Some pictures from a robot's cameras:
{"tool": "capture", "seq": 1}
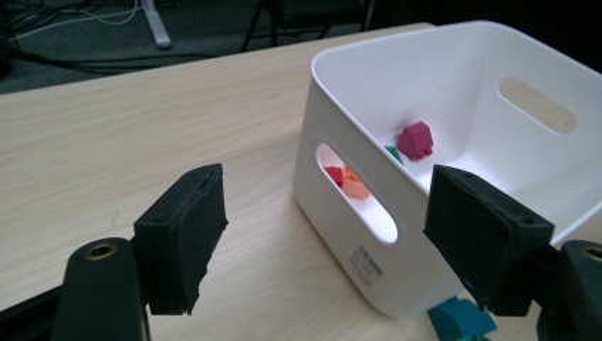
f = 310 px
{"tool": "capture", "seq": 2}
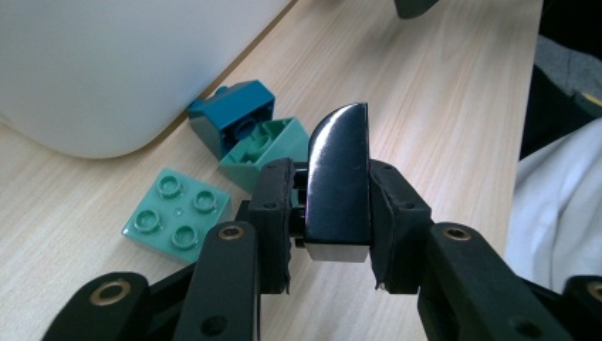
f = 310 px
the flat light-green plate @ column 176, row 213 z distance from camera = 0.123 m
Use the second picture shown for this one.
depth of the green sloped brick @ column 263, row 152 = 0.138 m
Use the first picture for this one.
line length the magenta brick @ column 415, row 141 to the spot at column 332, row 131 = 0.196 m
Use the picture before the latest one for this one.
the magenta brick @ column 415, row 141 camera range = 0.362 m
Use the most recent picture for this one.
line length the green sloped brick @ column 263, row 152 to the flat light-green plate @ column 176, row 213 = 0.044 m
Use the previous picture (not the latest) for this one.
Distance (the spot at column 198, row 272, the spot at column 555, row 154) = 0.375 m
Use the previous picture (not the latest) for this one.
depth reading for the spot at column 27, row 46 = 1.425 m
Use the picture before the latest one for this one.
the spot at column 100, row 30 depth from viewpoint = 1.601 m
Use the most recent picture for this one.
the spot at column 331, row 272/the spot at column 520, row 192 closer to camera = The spot at column 331, row 272
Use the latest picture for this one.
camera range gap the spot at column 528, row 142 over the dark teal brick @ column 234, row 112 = 0.137 m
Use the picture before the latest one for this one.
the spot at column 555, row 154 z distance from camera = 0.313 m
